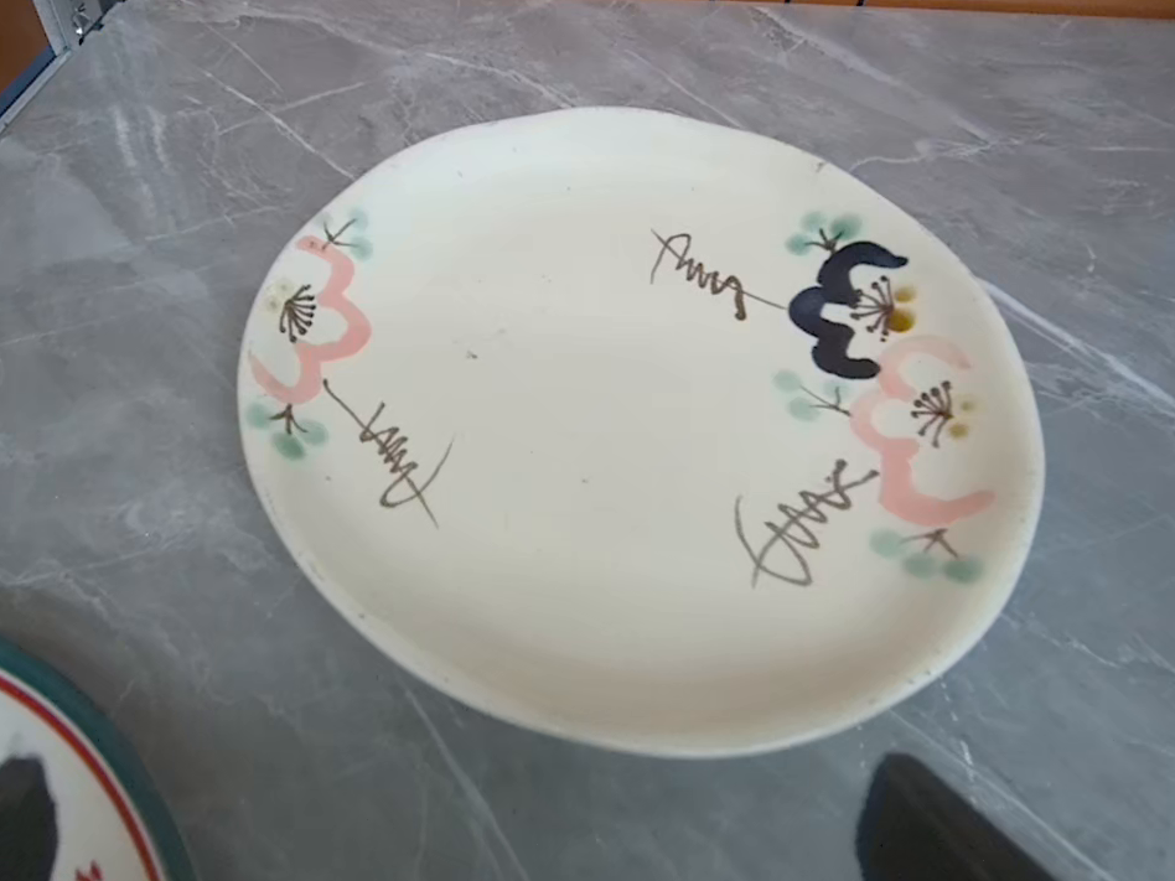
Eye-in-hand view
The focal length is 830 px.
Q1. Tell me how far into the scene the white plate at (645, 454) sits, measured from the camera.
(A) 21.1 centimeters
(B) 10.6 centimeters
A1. A

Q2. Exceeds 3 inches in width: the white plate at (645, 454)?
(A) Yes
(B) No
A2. A

